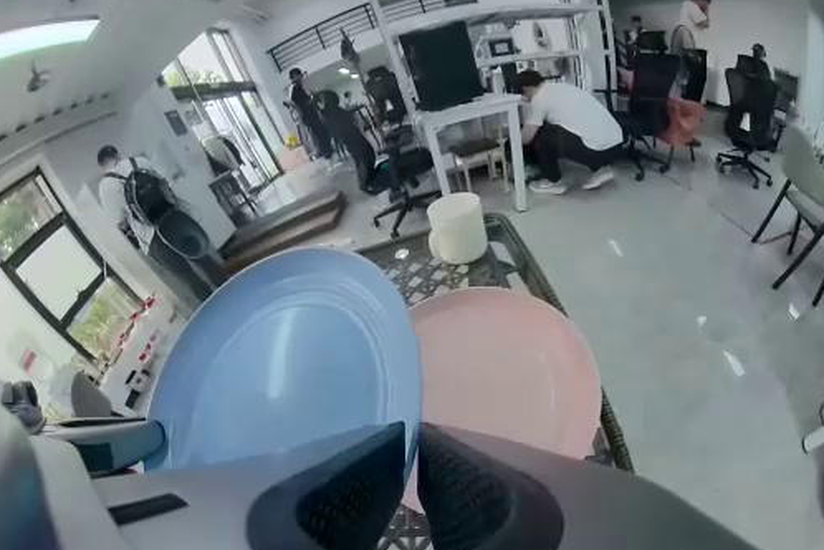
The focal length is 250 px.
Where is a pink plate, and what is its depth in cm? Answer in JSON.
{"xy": [515, 368], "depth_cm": 25.3}
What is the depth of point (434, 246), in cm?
40.8
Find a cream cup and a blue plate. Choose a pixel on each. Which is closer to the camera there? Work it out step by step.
Cream cup: pixel (455, 226), depth ~ 35.0 cm
Blue plate: pixel (283, 350), depth ~ 15.3 cm
Depths: 15.3 < 35.0
Answer: blue plate
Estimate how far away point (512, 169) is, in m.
1.80
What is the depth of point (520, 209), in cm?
159.6
